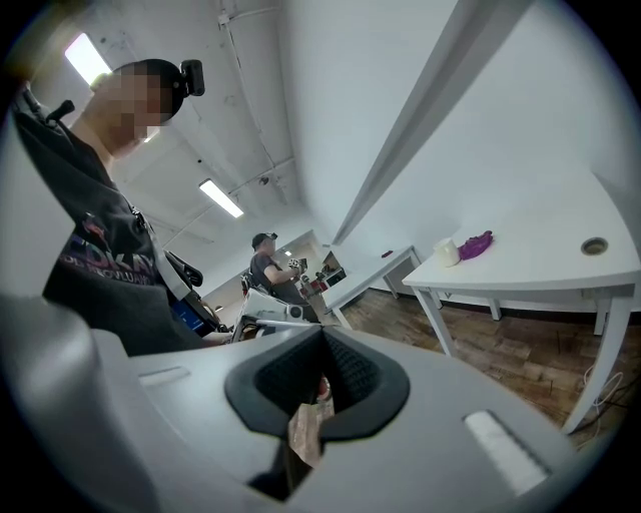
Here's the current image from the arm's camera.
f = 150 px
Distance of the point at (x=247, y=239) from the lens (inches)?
149.0
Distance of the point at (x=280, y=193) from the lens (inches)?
141.0
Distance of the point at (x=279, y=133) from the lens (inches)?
77.4
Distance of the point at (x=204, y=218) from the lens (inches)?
112.9
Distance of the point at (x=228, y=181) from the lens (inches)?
94.3
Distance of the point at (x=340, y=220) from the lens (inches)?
90.9
